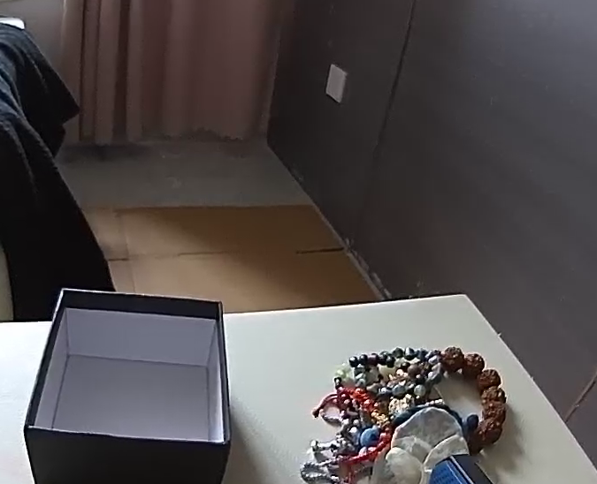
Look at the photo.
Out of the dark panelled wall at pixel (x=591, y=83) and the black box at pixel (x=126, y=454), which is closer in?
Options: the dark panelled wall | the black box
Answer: the black box
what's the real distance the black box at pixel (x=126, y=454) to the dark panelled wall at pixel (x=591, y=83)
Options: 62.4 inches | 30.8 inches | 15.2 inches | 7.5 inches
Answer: 30.8 inches
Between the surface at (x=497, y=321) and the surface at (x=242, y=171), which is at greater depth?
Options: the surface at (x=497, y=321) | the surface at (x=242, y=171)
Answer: the surface at (x=242, y=171)
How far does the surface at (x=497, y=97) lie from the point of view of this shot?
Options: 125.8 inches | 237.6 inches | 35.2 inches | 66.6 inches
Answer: 35.2 inches
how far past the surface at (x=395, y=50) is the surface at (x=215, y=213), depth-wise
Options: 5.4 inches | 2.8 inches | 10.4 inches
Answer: 10.4 inches
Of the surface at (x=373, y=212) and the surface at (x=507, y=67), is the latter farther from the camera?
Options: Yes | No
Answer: No
